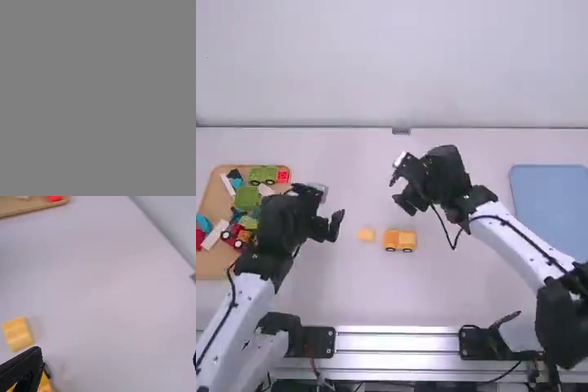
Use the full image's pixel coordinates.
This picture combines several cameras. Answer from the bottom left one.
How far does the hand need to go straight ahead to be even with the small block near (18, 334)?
12.5 cm
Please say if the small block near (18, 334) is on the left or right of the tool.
left
